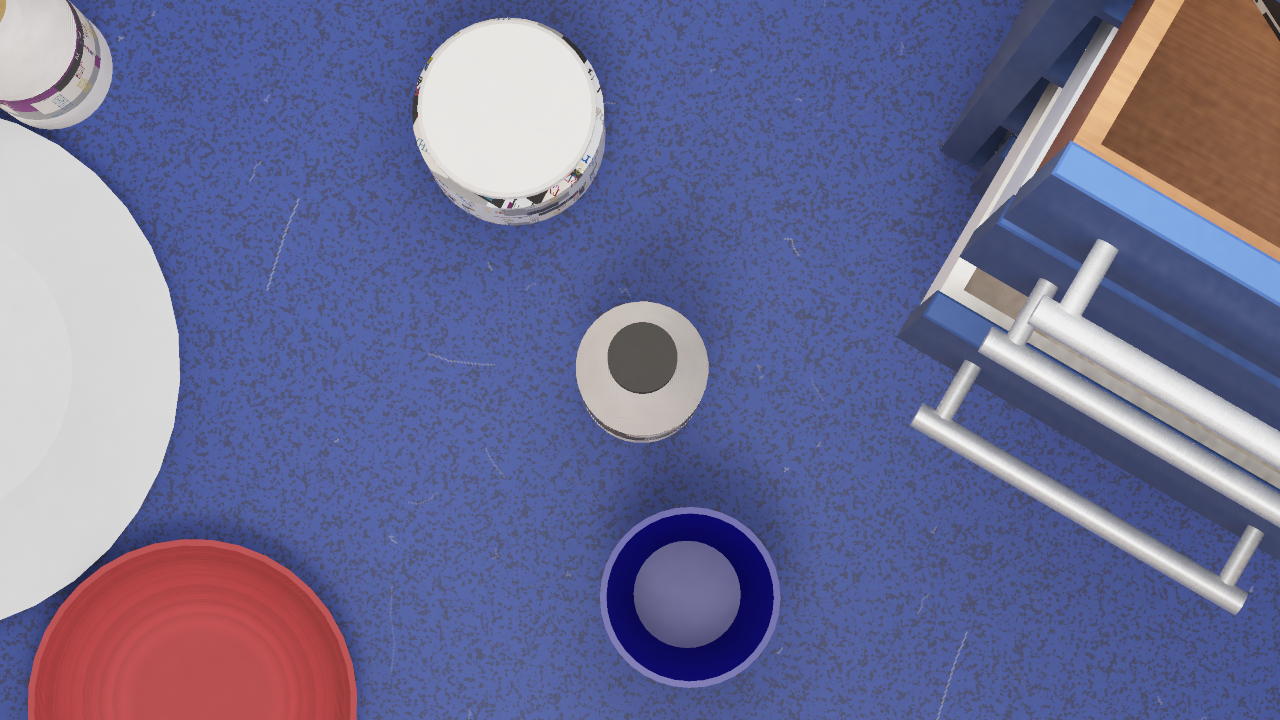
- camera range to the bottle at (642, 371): 1.54 m
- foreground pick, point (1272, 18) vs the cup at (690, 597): point (1272, 18)
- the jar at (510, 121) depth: 1.66 m
